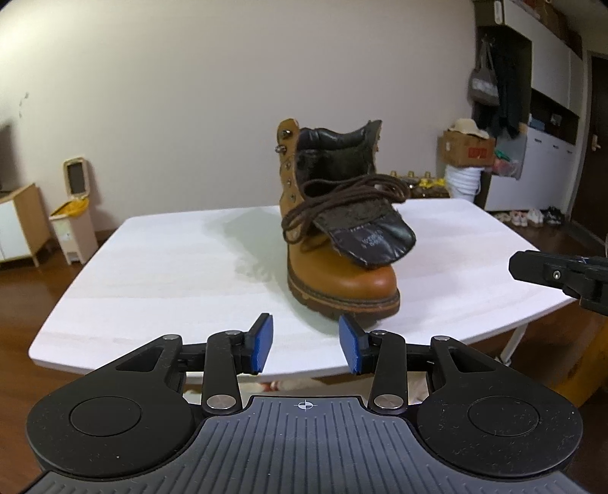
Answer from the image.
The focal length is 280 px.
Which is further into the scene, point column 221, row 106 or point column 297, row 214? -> Point column 221, row 106.
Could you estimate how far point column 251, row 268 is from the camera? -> 0.40 metres.
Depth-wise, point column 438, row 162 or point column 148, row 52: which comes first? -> Point column 148, row 52.
